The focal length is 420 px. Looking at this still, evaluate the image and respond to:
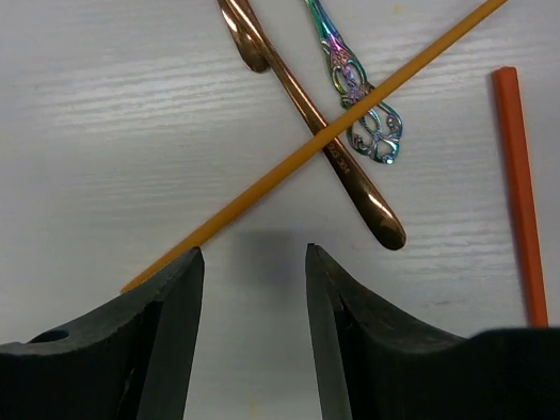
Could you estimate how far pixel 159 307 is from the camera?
0.093 meters

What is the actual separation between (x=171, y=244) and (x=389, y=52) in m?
0.116

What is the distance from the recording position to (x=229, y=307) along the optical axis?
0.596ft

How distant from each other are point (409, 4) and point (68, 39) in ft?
0.434

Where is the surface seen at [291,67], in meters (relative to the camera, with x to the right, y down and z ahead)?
(0.004, -0.054, 0.160)

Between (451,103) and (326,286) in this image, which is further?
(451,103)

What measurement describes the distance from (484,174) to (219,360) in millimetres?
135

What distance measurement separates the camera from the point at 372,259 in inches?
6.76

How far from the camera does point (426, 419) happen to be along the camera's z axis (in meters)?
0.051

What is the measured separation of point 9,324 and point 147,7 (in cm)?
15.7

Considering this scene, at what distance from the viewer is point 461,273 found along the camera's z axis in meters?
0.170

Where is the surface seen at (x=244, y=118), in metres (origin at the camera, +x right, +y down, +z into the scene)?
(-0.014, -0.036, 0.165)

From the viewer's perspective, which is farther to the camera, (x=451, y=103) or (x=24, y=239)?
(x=24, y=239)

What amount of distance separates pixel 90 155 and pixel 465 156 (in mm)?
150

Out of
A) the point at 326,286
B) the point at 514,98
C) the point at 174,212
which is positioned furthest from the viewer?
the point at 174,212

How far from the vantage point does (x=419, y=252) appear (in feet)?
0.556

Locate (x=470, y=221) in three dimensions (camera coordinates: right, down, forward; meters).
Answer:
(0.074, 0.004, 0.165)

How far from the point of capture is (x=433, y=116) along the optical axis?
159 millimetres

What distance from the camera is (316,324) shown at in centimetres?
13.2

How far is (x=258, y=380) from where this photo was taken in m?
0.187

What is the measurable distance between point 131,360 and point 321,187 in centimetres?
10.8

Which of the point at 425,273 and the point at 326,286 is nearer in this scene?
the point at 326,286

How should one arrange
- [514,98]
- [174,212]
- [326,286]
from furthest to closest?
[174,212] → [514,98] → [326,286]
